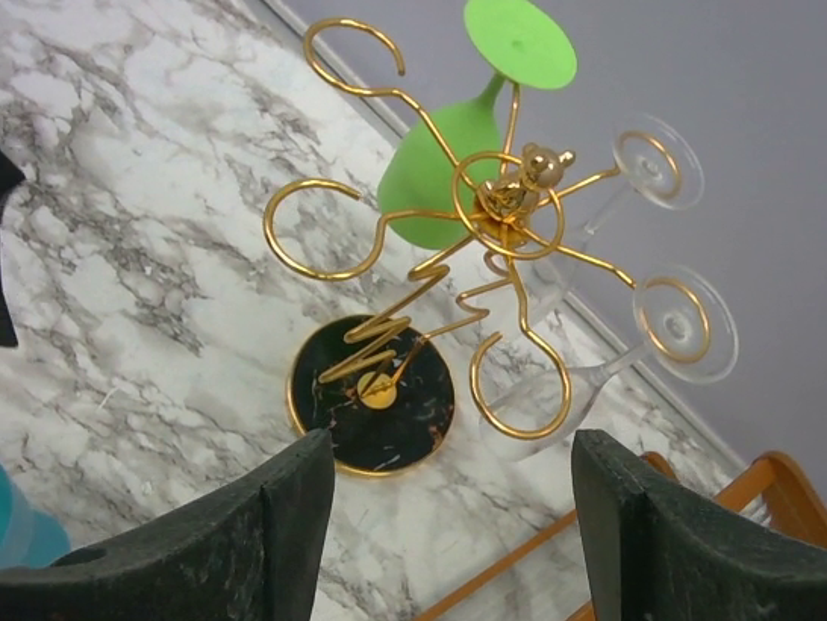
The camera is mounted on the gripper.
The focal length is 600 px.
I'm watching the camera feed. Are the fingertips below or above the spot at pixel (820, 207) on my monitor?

below

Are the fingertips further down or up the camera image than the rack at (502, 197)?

down

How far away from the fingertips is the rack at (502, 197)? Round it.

19 cm

